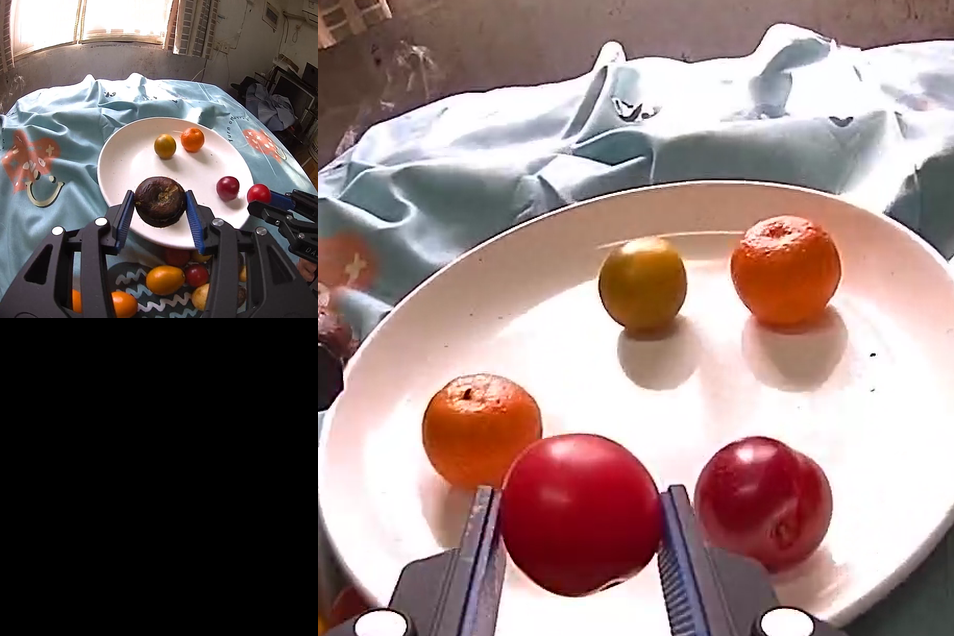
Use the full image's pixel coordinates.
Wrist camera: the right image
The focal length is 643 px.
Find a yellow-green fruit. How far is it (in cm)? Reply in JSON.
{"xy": [642, 282], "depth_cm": 26.6}
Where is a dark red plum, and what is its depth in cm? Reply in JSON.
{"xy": [763, 502], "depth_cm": 16.2}
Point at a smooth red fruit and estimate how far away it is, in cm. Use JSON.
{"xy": [583, 514], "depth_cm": 10.3}
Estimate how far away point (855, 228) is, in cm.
26.3
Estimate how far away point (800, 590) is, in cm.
16.3
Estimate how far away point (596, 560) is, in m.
0.102
